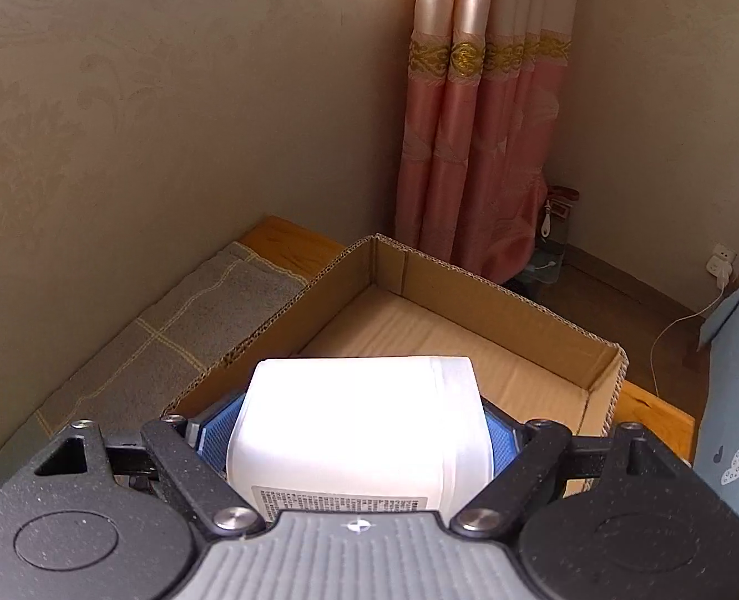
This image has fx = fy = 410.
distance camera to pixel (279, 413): 4.3 in
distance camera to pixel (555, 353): 13.0 in
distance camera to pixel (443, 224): 27.7 in
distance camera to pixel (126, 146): 11.7 in
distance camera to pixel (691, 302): 42.4 in
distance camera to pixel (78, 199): 10.9 in
